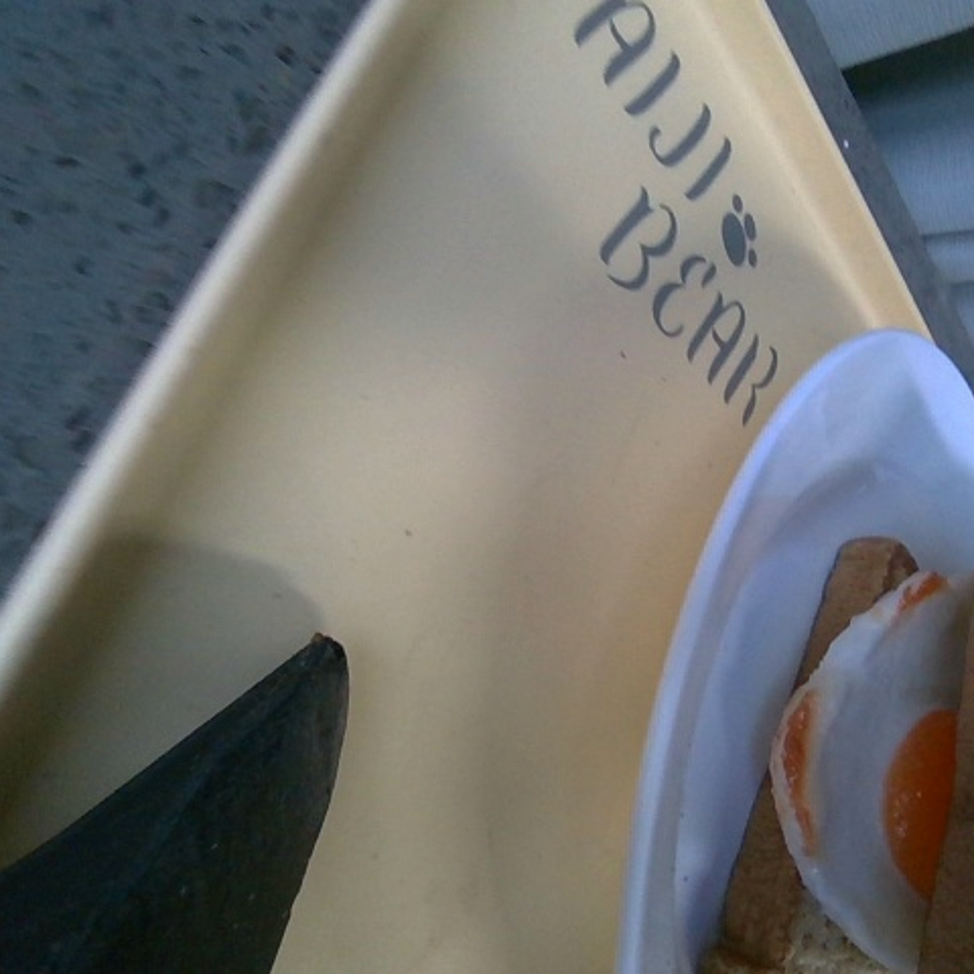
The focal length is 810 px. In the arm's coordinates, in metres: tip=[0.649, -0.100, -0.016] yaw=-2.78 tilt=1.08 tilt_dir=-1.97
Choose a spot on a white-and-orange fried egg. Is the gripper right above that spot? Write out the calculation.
White-and-orange fried egg: at (863, 749)
Where the gripper would land: (453, 659)
Error right in the image ≈ 0.080 m
Error up in the image ≈ -0.017 m
Image right, in the arm's axes = (cos(yaw), sin(yaw)) = (cos(-2.78), sin(-2.78)) = (-0.935, -0.354)
Image up, in the arm's axes = (-sin(yaw), cos(yaw)) = (0.354, -0.935)
Move = error right × image right + error up × image up = 0.080 × (-0.935, -0.354) + (-0.017) × (0.354, -0.935) = (-0.081, -0.012) m
New position = tip + move = (0.649, -0.100) + (-0.081, -0.012) = (0.568, -0.112) m
Distance to move = √((-0.081)² + (-0.012)²) = 0.082 m
Lined up (within 0.02 m)? 0.082 ≥ 0.02, so no
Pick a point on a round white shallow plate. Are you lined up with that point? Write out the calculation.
Round white shallow plate: at (877, 447)
Where the gripper would land: (453, 659)
Error right in the image ≈ 0.098 m
Error up in the image ≈ 0.048 m
Image right, in the arm's axes = (cos(yaw), sin(yaw)) = (cos(-2.78), sin(-2.78)) = (-0.935, -0.354)
Image up, in the arm's axes = (-sin(yaw), cos(yaw)) = (0.354, -0.935)
Move = error right × image right + error up × image up = 0.098 × (-0.935, -0.354) + 0.048 × (0.354, -0.935) = (-0.075, -0.080) m
New position = tip + move = (0.649, -0.100) + (-0.075, -0.080) = (0.574, -0.180) m
Distance to move = √((-0.075)² + (-0.080)²) = 0.110 m
Lined up (within 0.02 m)? 0.110 ≥ 0.02, so no
